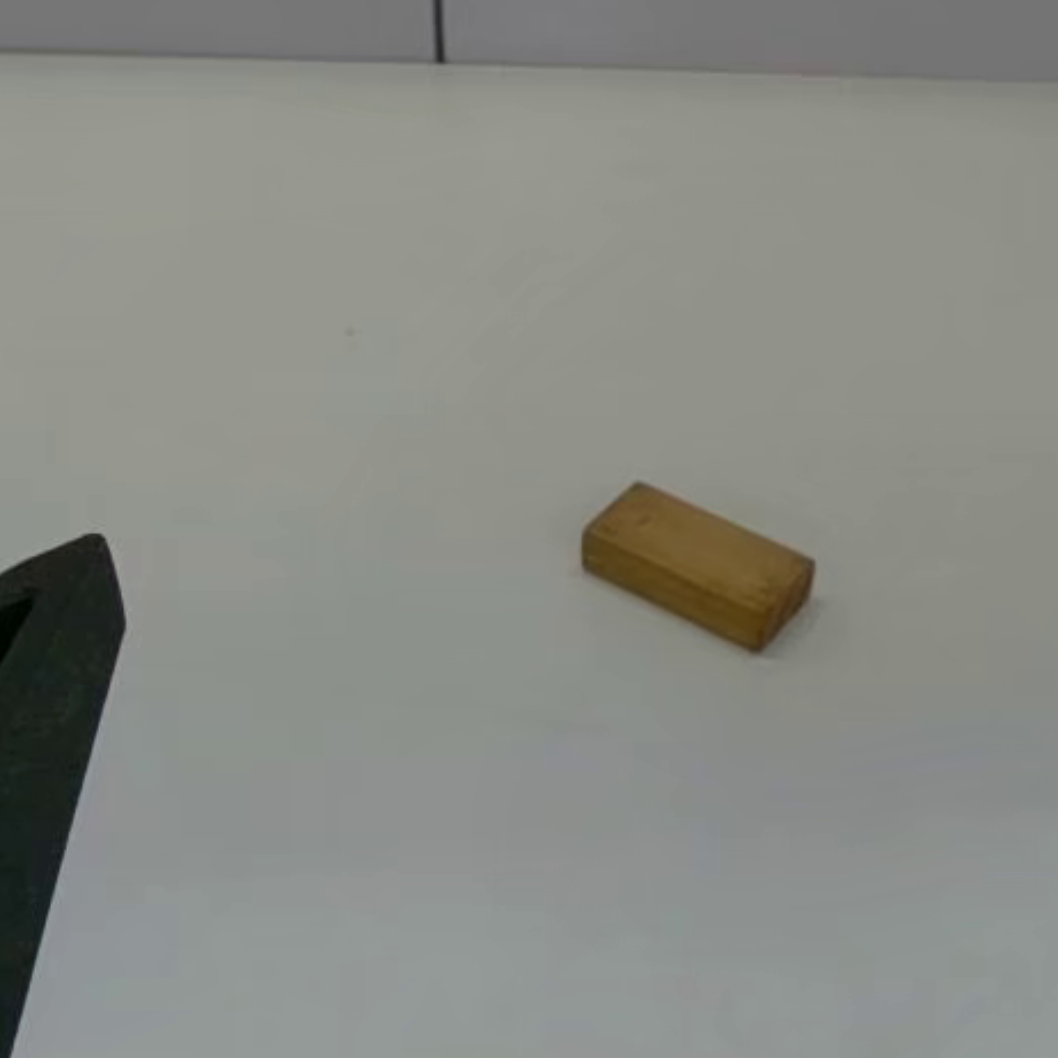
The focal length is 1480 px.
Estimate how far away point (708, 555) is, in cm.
40.2
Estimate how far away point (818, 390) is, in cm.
49.0
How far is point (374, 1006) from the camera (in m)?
0.32
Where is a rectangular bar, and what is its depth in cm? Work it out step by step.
Location: (697, 564)
Endpoints: (598, 516), (797, 613)
Size in pixels = √((797 − 598)² + (613 − 516)²) = 221 px
Real size ≈ 6.2 cm
Depth = focal length × real size ÷ size in pixels = 1480 × 6.2 ÷ 221 = 41.5 cm
